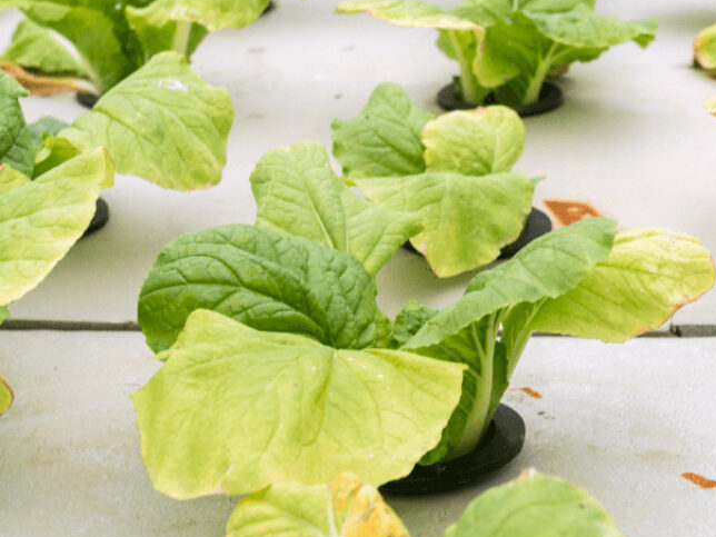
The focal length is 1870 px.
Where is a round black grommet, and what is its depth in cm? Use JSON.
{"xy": [470, 463], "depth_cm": 63.0}
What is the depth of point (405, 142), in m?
0.801
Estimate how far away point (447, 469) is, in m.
0.626
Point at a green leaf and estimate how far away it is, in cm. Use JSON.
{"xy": [284, 411], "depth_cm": 56.1}
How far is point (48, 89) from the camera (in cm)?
96.8
